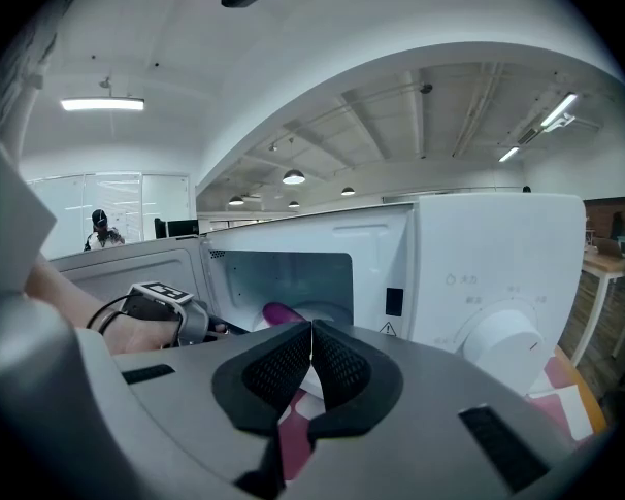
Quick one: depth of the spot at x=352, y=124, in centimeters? Around 323.4 cm.
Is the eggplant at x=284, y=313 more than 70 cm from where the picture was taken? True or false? False.
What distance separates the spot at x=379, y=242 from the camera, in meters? Around 0.107 m.
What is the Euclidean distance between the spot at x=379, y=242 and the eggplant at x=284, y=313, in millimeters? Around 246 mm.
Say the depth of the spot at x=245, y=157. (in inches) Around 153.9 in.
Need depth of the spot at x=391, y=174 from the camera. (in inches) Around 199.6 in.
